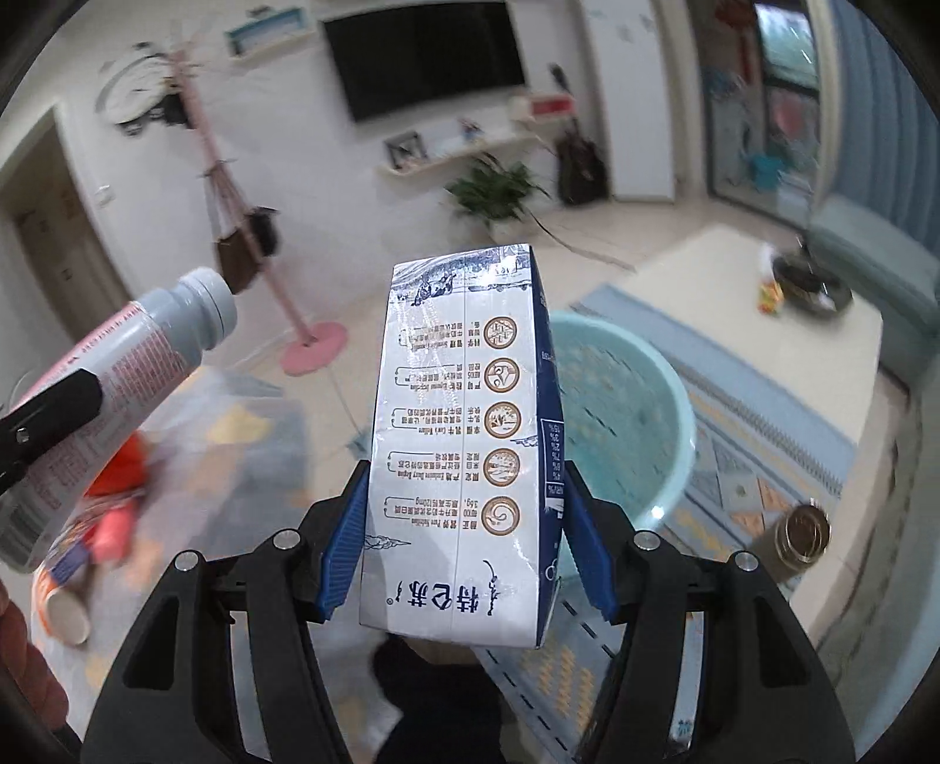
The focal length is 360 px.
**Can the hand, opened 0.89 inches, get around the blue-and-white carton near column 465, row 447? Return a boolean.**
False

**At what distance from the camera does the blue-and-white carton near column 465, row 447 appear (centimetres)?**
Roughly 9.0 centimetres.

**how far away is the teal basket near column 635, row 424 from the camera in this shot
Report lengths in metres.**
About 0.339 metres from the camera.

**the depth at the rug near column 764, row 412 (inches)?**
Roughly 18.7 inches from the viewpoint.

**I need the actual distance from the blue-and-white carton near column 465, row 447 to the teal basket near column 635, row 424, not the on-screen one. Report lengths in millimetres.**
Straight line: 302 millimetres.

